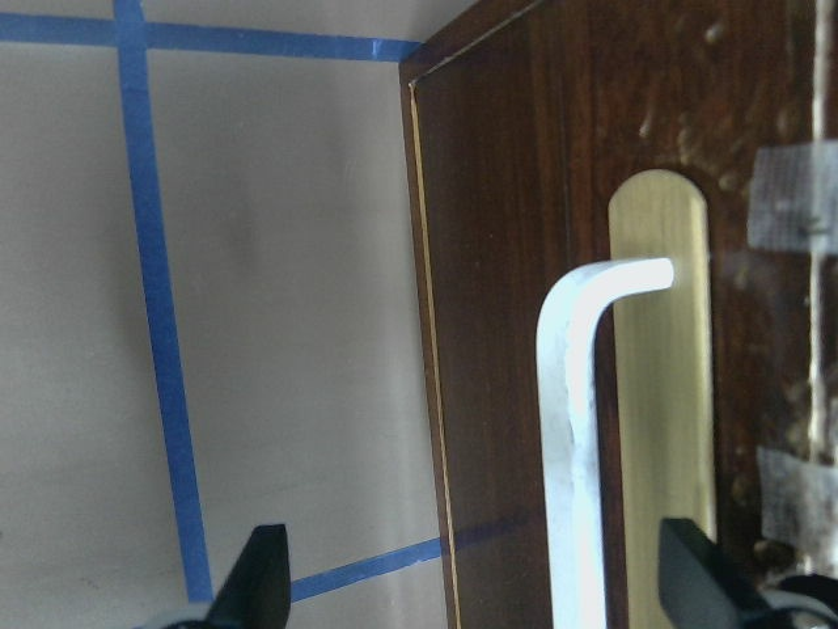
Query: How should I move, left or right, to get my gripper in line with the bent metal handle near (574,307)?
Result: Confirmed: right.
